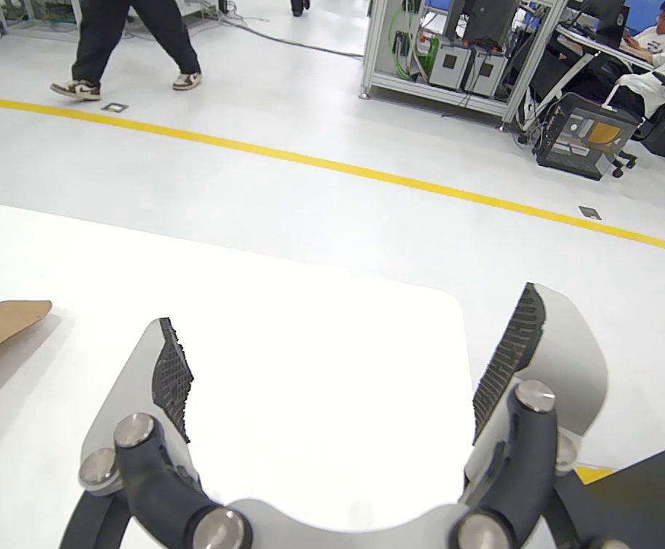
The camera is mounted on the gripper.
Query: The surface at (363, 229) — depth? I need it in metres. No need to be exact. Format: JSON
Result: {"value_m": 1.6}
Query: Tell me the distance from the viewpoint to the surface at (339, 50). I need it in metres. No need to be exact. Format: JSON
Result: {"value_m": 3.6}
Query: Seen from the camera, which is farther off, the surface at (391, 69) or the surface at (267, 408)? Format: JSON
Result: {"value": "surface at (391, 69)"}
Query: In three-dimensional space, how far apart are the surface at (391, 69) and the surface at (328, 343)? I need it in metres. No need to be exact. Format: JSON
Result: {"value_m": 2.8}
